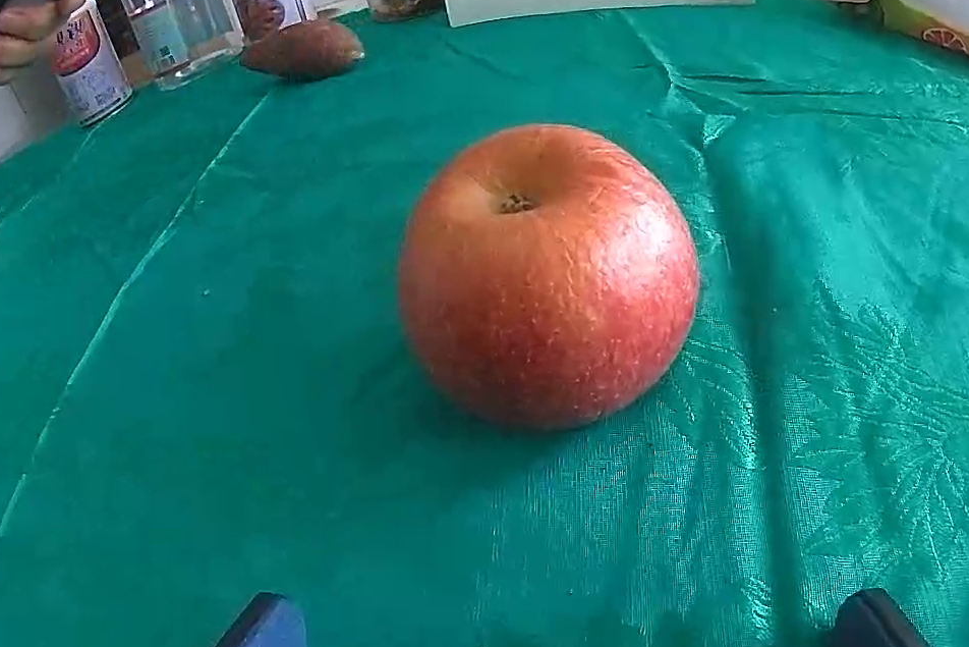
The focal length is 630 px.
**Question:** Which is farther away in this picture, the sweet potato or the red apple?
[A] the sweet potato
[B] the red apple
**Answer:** A

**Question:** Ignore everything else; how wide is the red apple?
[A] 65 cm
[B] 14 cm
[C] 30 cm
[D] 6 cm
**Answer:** D

